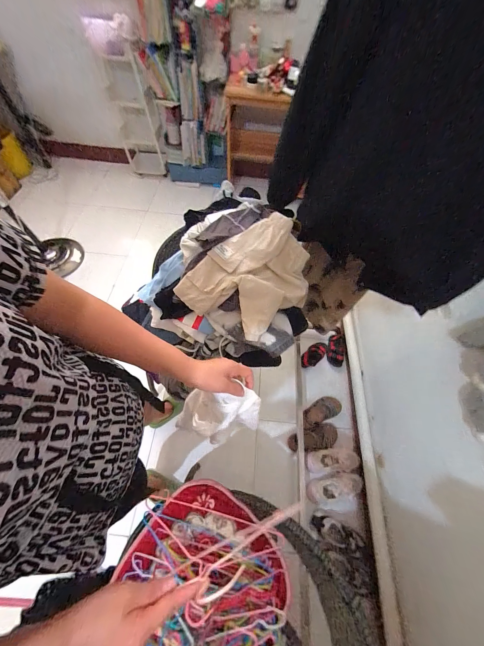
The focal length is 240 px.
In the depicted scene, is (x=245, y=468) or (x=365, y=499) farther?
(x=245, y=468)

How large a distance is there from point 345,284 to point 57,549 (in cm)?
98.1

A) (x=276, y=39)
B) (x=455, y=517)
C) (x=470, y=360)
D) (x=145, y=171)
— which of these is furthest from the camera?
(x=145, y=171)

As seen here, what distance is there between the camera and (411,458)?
93.4 centimetres

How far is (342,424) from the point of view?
1.212 meters

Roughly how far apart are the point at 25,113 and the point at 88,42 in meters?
0.784

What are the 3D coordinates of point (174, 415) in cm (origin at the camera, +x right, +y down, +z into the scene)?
(-32.1, 43.5, 113.9)

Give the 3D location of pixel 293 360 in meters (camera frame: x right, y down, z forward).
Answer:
(0.280, 0.205, 1.319)

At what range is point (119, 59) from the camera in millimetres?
1471

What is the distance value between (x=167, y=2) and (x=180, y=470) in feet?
7.452

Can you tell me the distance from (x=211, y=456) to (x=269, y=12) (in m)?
2.273

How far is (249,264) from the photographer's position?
636 millimetres

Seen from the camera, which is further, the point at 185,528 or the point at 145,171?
the point at 145,171

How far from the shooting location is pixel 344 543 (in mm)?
928

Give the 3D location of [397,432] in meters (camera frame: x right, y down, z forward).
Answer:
(0.654, 0.462, 1.013)

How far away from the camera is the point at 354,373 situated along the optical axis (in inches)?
49.76

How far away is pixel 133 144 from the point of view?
190.8 centimetres

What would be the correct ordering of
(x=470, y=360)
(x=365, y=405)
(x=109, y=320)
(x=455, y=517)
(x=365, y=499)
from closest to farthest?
(x=109, y=320) → (x=470, y=360) → (x=455, y=517) → (x=365, y=499) → (x=365, y=405)

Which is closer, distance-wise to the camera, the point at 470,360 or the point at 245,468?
the point at 470,360

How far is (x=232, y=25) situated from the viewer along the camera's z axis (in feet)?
4.990

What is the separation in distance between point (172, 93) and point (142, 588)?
2.233 metres

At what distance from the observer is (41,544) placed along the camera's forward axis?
0.969 feet

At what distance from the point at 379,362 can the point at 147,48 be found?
2167 millimetres
